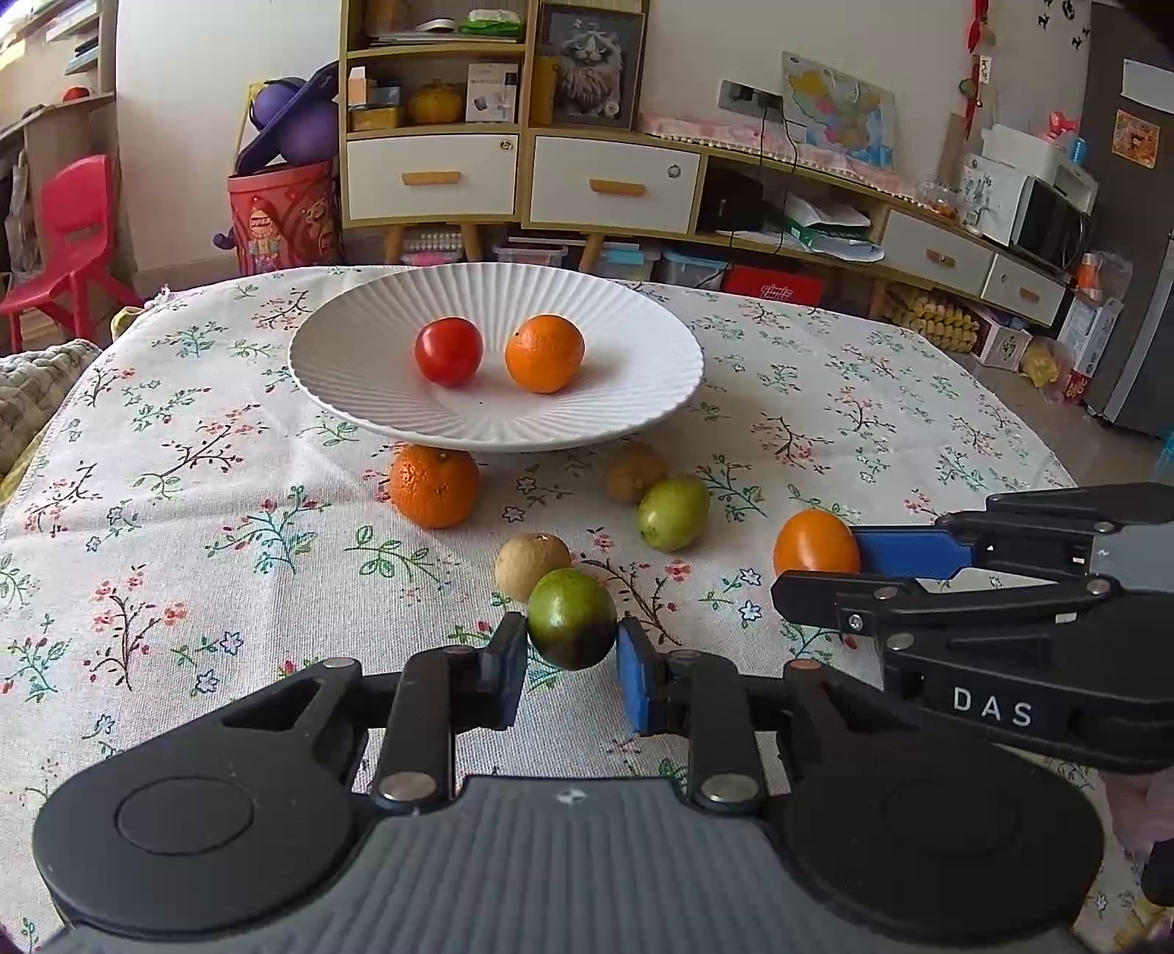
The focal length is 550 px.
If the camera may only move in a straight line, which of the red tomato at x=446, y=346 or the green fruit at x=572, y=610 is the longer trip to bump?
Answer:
The red tomato
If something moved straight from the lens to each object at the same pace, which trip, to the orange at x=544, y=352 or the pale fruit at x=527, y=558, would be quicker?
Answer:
The pale fruit
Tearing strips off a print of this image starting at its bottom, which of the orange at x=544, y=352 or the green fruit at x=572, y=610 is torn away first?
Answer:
The green fruit
